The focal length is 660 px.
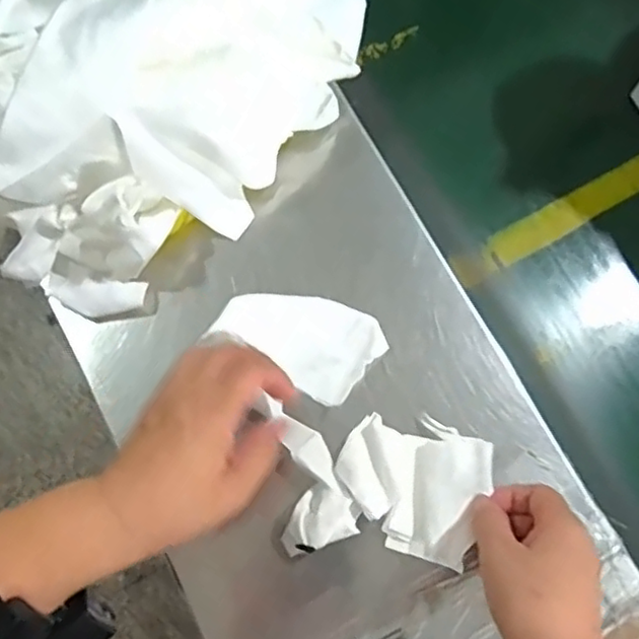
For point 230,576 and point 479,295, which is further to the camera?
point 479,295

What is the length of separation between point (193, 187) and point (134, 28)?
0.10 metres

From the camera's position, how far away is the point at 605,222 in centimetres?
66.0

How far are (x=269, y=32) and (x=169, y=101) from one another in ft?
0.27

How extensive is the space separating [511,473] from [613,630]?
0.374ft

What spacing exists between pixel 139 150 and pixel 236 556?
0.28 m

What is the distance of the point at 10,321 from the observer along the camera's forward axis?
119.7cm

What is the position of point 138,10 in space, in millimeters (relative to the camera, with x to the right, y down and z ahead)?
(-109, -185, 407)

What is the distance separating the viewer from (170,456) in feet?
1.07

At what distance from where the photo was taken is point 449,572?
1.375 ft

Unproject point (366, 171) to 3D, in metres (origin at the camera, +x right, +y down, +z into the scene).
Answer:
(0.036, -0.112, 0.514)

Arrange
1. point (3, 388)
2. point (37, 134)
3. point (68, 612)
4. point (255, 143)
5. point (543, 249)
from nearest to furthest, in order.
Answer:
point (68, 612) → point (37, 134) → point (255, 143) → point (543, 249) → point (3, 388)

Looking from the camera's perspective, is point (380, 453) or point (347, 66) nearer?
point (380, 453)

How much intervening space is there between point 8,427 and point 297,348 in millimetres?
896

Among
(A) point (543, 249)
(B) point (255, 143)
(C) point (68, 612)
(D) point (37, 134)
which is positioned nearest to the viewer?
(C) point (68, 612)

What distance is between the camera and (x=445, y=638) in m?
0.41

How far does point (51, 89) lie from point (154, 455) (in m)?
0.23

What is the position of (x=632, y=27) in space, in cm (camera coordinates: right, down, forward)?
(25.6, -23.8, 56.7)

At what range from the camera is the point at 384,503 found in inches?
16.68

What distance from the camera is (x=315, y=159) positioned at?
1.726ft

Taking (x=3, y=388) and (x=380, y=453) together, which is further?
(x=3, y=388)

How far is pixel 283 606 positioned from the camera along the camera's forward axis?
0.42 metres

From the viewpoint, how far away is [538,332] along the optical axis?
497mm
